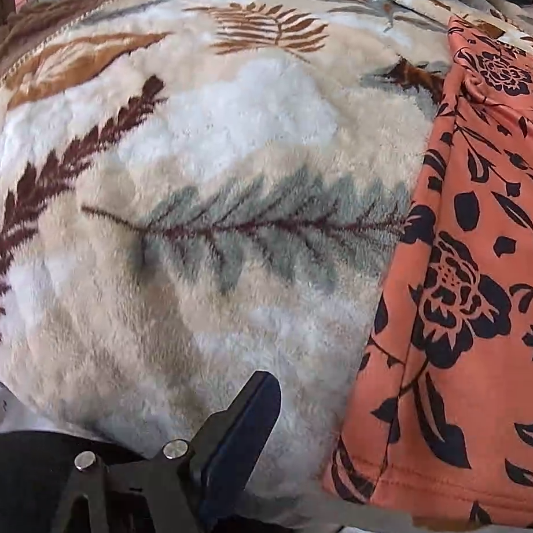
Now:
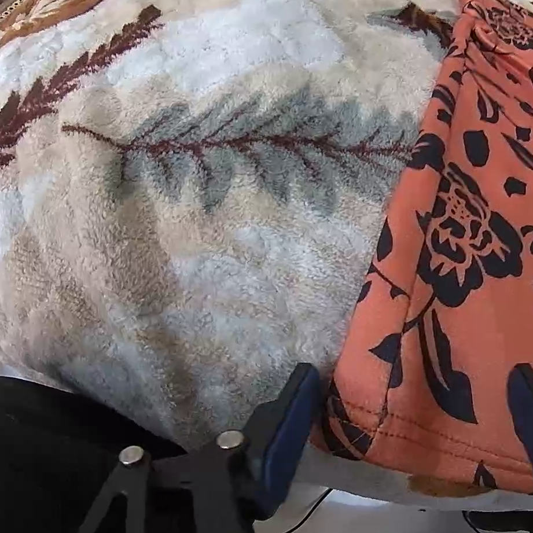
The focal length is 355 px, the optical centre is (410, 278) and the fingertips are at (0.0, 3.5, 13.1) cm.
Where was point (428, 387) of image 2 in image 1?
[424, 440]
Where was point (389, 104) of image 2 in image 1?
[383, 175]
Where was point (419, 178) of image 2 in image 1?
[411, 252]
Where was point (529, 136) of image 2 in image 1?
[519, 191]
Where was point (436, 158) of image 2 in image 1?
[426, 231]
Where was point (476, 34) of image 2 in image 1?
[466, 87]
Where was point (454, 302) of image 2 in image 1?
[446, 364]
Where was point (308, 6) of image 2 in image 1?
[302, 77]
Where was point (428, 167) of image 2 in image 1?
[419, 241]
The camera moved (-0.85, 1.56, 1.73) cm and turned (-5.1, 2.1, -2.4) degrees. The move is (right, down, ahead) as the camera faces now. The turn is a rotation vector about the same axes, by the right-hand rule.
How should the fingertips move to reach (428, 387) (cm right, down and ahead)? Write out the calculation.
Same point in image 1: (424, 440)
Lens distortion: large, but it has little effect on this depth
Without the rotation = (424, 440) rotated by (5.1, -2.1, 2.4) degrees = (405, 403)
Disparity in x = 405 − 428 = -23 px
Pixels from centre = 405 − 410 = -5 px
Depth = (focal length × move right − pixels from centre × move ahead) ÷ disparity = (355 × (-0.85) − (-5) × 1.73) ÷ (-23) = (-301.75 − (-8.65)) ÷ (-23) = -293.1 ÷ (-23) = 12.7 cm
Right of the camera = (x − centre x) × depth ÷ focal length = (428 − 410) × 12.7 ÷ 355 = 0.6 cm
Down from the camera = (y − centre y) × depth ÷ focal length = (387 − 278) × 12.7 ÷ 355 = 3.9 cm
From the fingertips = (right, down, depth) − fingertips = (0.6, 3.9, 12.7) − (0.0, 3.5, 13.1) = (0.6, 0.4, -0.4) cm
Would closing now pinch that exact spot? yes
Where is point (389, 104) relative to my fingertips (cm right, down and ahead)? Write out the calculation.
Same point in image 1: (383, 175)
Lens distortion: too large to triangulate
Depth ≈ 16.8 cm
Right of the camera ≈ -1.1 cm
Down from the camera ≈ -9.0 cm
From the fingertips = (right, down, depth) − fingertips = (-1.1, -9.0, 16.8) − (0.0, 3.5, 13.1) = (-1.1, -12.5, 3.7) cm
Would closing now pinch that exact spot? no
